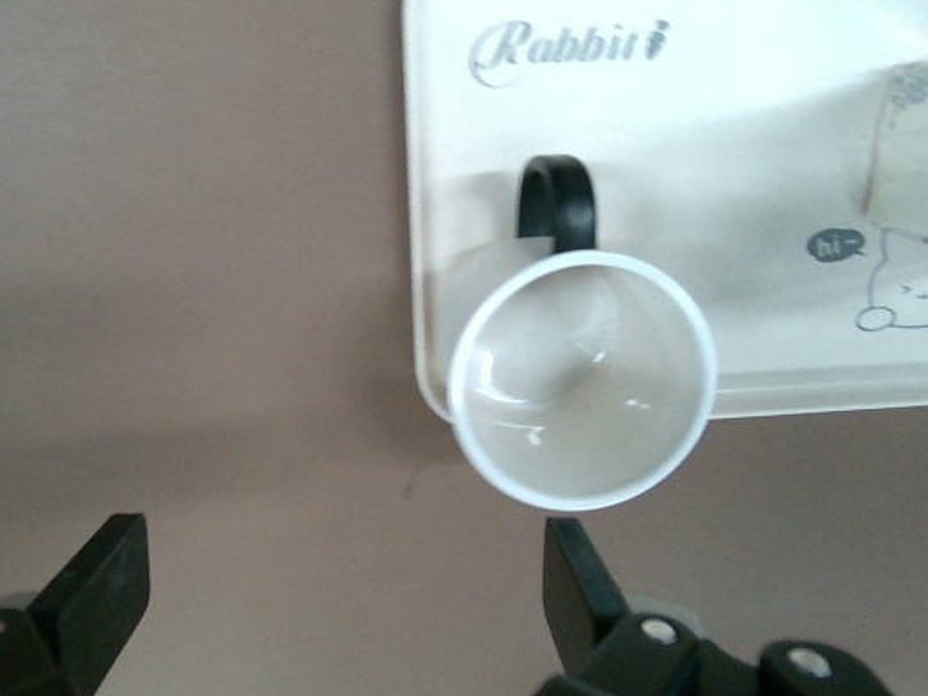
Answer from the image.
[INFO] TCP aim correction toward the cup (centimetres; positive means right and up): [+10.4, +0.7]
